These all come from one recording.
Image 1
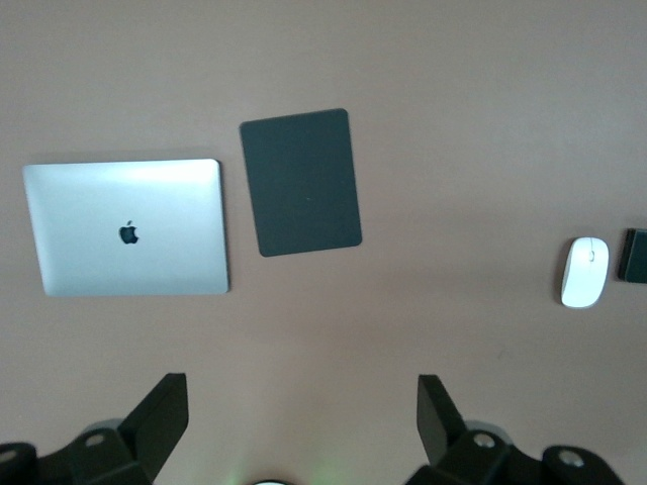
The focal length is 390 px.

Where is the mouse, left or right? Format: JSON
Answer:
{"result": "right"}
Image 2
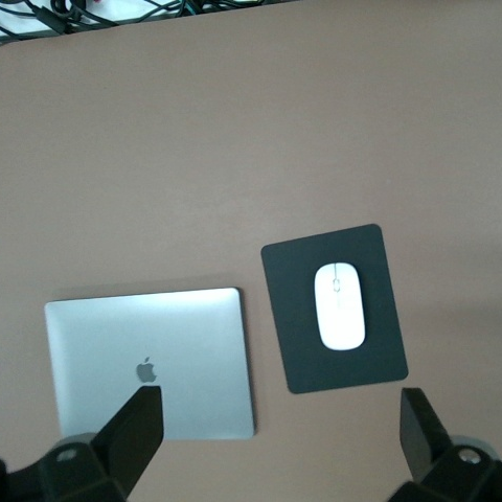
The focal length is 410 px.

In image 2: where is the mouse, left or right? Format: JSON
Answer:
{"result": "right"}
